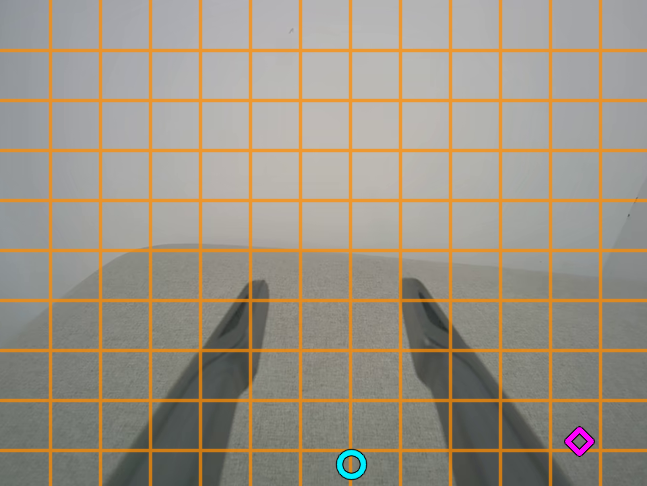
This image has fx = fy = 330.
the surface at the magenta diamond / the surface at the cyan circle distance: 0.19 m
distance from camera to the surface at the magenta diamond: 0.24 m
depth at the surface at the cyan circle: 0.22 m
